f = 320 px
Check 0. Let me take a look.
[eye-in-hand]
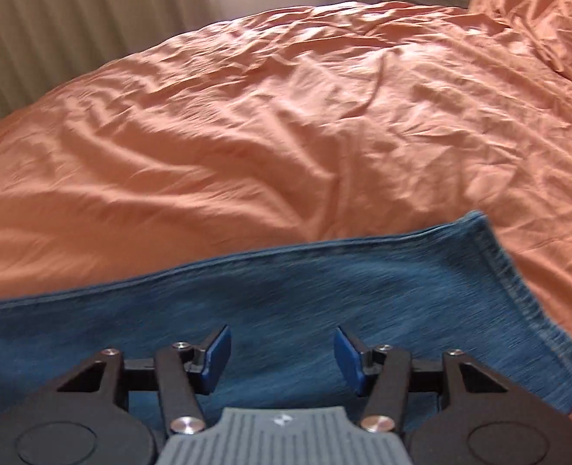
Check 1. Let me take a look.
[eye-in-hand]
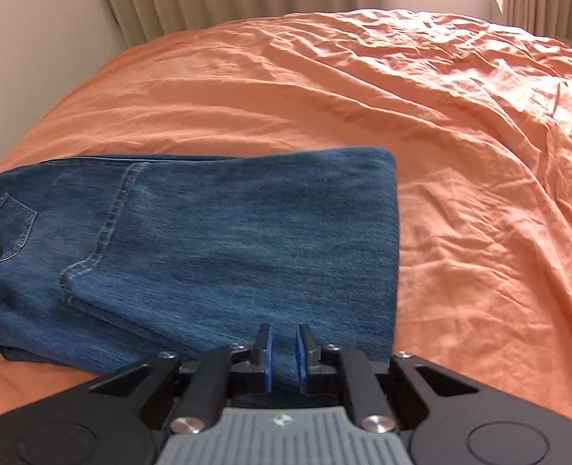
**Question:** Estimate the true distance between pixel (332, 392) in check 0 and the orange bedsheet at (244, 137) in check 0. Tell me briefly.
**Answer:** Estimated: 0.245 meters.

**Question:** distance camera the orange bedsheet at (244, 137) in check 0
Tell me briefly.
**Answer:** Approximately 0.311 meters.

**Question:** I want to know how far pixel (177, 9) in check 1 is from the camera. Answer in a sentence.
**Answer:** Pixel (177, 9) in check 1 sits about 1.310 meters away.

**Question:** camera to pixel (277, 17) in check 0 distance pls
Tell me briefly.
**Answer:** Approximately 0.667 meters.

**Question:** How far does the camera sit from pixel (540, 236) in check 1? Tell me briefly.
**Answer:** Roughly 0.200 meters from the viewpoint.

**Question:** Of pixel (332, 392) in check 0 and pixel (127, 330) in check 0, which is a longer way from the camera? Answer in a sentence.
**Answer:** Pixel (127, 330) in check 0 is further.

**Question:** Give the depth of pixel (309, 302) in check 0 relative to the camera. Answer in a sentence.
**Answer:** Pixel (309, 302) in check 0 sits about 0.202 meters away.

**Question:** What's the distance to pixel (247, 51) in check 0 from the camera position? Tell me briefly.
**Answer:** Around 0.510 meters.

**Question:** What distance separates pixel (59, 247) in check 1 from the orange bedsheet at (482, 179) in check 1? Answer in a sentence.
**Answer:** It comes to 0.449 meters.

